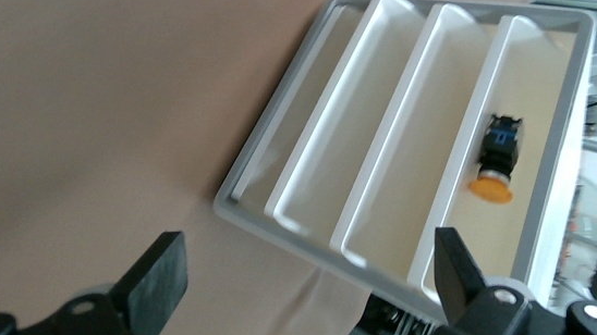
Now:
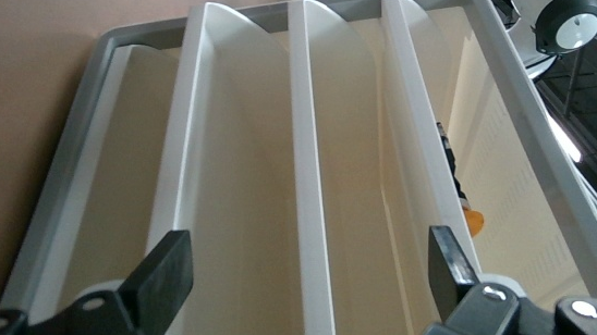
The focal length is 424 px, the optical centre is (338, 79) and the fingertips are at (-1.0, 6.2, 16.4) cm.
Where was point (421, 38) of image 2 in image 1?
[533, 50]
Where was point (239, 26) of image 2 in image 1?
[404, 11]
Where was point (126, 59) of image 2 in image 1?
[338, 16]
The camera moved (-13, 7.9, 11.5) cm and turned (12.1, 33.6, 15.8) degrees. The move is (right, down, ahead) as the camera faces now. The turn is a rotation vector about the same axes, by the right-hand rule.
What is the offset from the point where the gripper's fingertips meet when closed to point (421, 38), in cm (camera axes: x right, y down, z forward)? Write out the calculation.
Same point in image 1: (533, 50)
Lens distortion: small
Corrected for the turn = (533, 50) rotated by (-12.1, -33.6, -15.8) degrees = (272, 125)
Parallax in x = 272 − 421 = -149 px
Pixels from centre = 272 − 338 = -66 px
Depth = (focal length × move right − pixels from centre × move ahead) / parallax = (424 × (-13) − (-66) × 11.5) / (-149) = (-5512 − (-759)) / (-149) = -4753 / (-149) = 31.9 cm
Right of the camera = (x − centre x) × depth / focal length = (421 − 338) × 31.9 / 424 = 6.2 cm
Down from the camera = (y − centre y) × depth / focal length = (38 − 79) × 31.9 / 424 = -3.1 cm
From the fingertips = (right, down, depth) − fingertips = (6.2, -3.1, 31.9) − (-1.0, 6.2, 16.4) = (7.2, -9.3, 15.5) cm
Would closing now pinch that exact spot? no
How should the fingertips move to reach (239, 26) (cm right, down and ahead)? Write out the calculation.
Same point in image 1: (404, 11)
Lens distortion: small
Corrected for the turn = (404, 11) rotated by (-12.1, -33.6, -15.8) degrees = (135, 121)
Parallax in x = 135 − 239 = -104 px
Pixels from centre = 135 − 338 = -203 px
Depth = (focal length × move right − pixels from centre × move ahead) / parallax = (424 × (-13) − (-203) × 11.5) / (-104) = (-5512 − (-2334.5)) / (-104) = -3177.5 / (-104) = 30.6 cm
Right of the camera = (x − centre x) × depth / focal length = (239 − 338) × 30.6 / 424 = -7.1 cm
Down from the camera = (y − centre y) × depth / focal length = (26 − 79) × 30.6 / 424 = -3.8 cm
From the fingertips = (right, down, depth) − fingertips = (-7.1, -3.8, 30.6) − (-1.0, 6.2, 16.4) = (-6.1, -10.0, 14.2) cm
Would closing now pinch that exact spot? no
